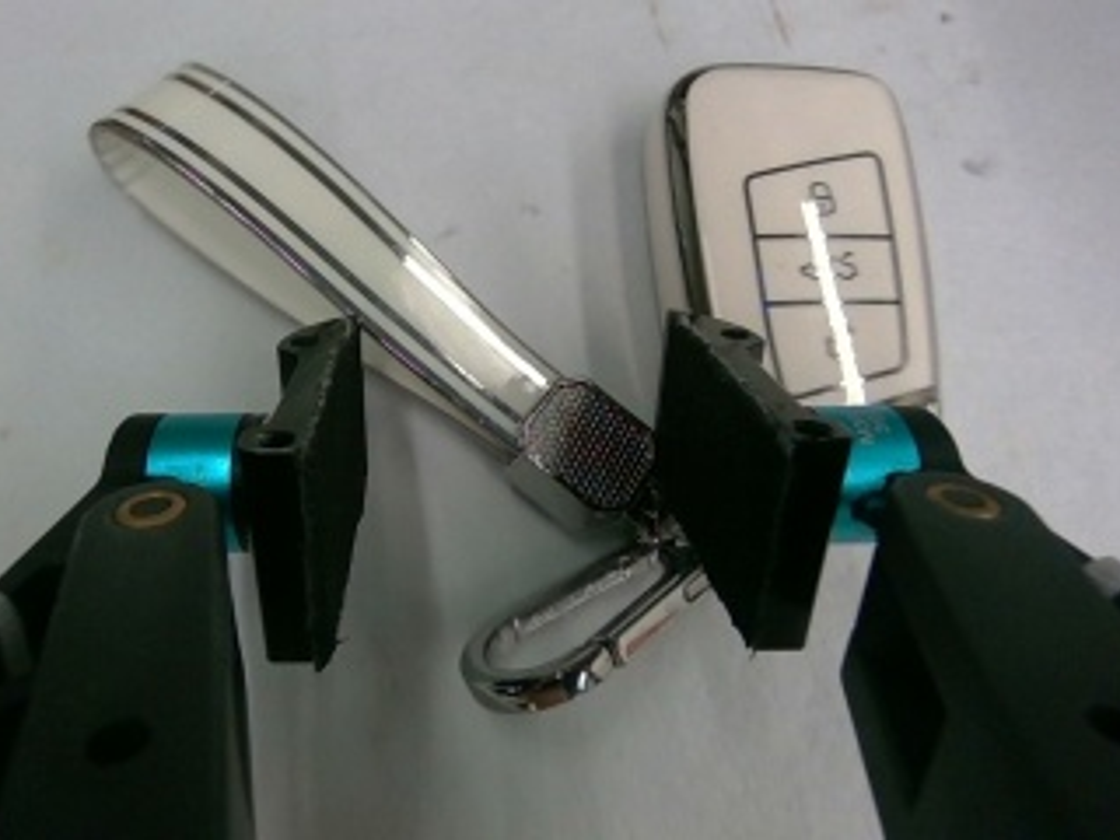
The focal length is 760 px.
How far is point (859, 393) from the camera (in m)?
0.102
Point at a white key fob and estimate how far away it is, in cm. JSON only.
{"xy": [782, 211], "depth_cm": 10.9}
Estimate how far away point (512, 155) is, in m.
0.126
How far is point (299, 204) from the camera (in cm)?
10.1
